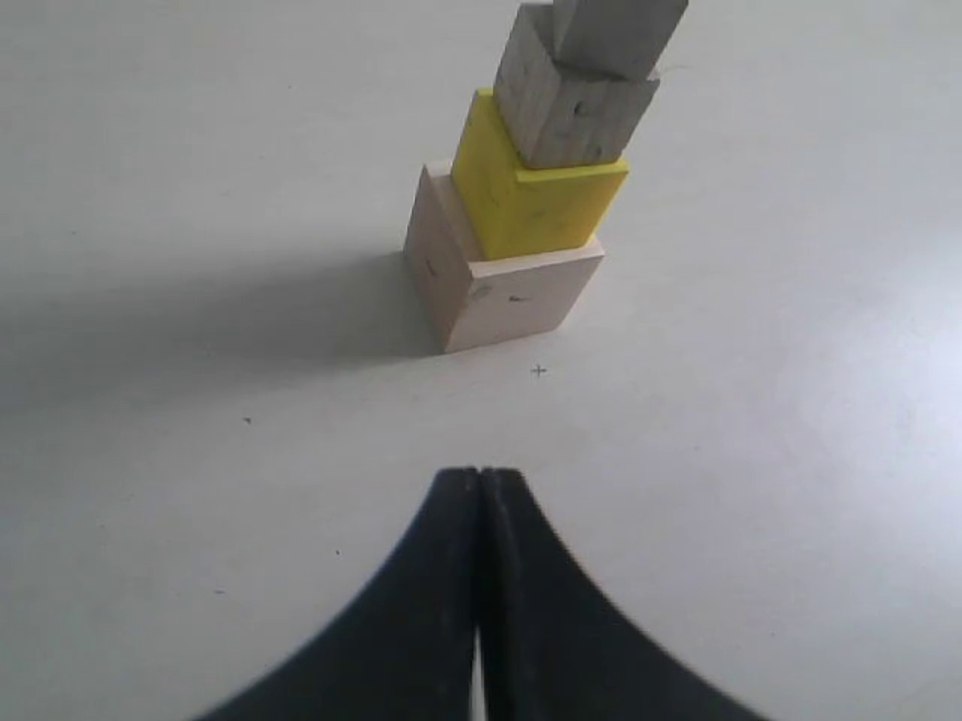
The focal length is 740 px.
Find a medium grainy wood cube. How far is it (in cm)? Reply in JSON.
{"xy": [568, 116], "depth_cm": 31.5}
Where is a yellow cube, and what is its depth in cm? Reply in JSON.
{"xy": [526, 211], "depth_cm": 35.2}
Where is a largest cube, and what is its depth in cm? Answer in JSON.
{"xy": [483, 301], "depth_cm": 39.5}
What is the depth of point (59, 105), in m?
0.47
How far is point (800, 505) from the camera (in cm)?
43.7
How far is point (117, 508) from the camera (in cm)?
35.0
